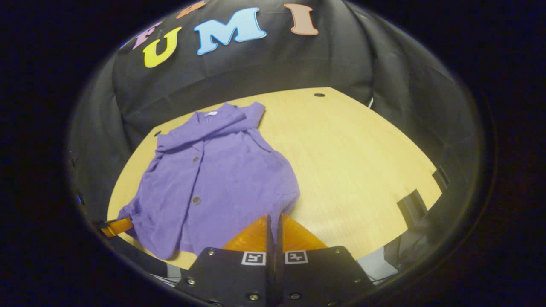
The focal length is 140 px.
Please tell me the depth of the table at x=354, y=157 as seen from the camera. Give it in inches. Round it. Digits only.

10

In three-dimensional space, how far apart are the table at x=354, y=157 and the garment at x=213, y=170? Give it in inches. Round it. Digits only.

12

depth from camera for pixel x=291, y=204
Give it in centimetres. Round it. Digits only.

19

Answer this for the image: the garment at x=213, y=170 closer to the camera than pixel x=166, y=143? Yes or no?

Yes

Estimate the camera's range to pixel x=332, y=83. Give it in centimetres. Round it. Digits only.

60

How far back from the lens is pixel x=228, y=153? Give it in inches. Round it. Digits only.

12

